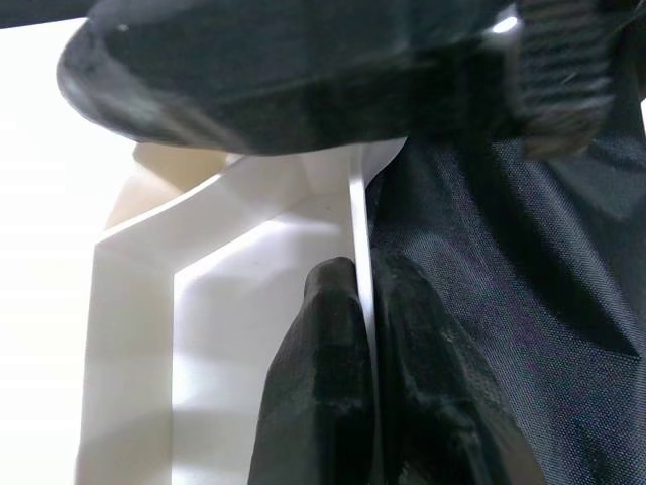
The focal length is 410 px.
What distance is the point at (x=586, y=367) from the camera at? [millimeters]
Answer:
115
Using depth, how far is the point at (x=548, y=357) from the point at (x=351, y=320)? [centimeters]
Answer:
8.2
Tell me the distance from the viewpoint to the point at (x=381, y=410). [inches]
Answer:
2.7
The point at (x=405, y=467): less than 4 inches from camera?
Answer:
yes
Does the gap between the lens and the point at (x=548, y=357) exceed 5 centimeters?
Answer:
yes
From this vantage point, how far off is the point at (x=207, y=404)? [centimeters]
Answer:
12.8
